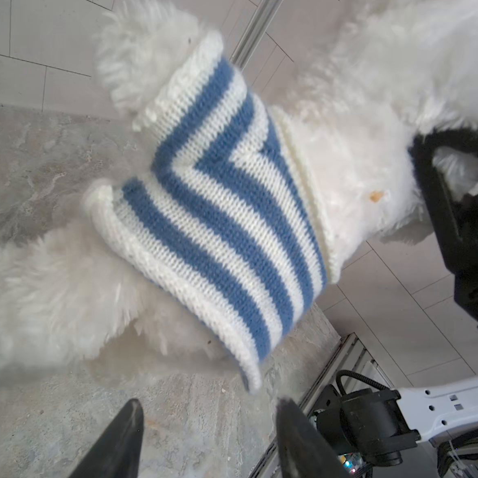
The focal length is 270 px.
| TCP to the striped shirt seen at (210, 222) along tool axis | 3.4 cm |
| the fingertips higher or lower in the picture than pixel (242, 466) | higher |
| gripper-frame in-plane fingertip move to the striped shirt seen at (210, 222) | right by 0.2 cm, up by 5.3 cm |
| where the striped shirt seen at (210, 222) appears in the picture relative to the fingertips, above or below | above |
